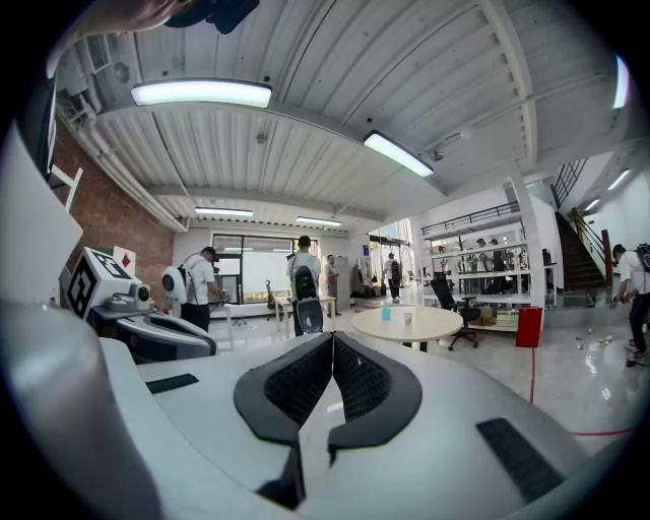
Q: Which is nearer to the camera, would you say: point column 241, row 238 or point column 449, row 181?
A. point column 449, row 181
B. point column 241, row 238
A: A
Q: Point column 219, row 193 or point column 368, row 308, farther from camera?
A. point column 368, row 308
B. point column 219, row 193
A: A
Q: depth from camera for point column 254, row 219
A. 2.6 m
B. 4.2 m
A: B
